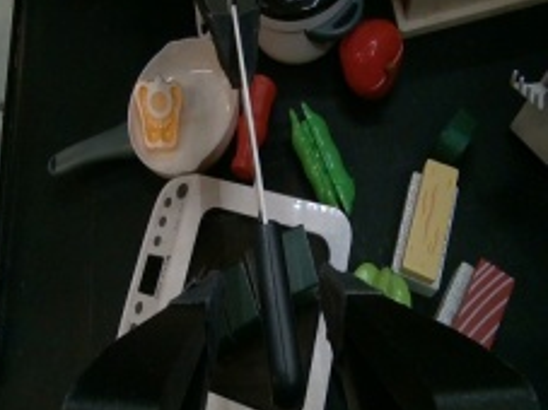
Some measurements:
Measure the width of the red tomato at x=365, y=54 from the image. A rough figure will do. Write numbers in words.

five centimetres

From this vantage point, how far off is the red tomato at x=365, y=54? A rough figure will do. Write numbers in words.

thirty-four centimetres

How far is the egg at x=179, y=107 from where the picture was taken? A rough figure will do. Write numbers in words.

thirty-nine centimetres

How far does the red tomato at x=365, y=54 sit from the white flat board at x=232, y=379? A rough figure will do. Write numbers in words.

twenty-four centimetres

